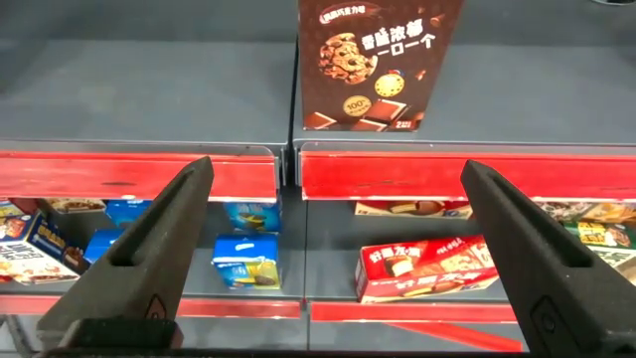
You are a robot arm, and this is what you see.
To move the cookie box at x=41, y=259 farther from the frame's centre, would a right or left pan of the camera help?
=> Right
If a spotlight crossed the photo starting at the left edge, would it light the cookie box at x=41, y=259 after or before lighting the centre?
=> Before
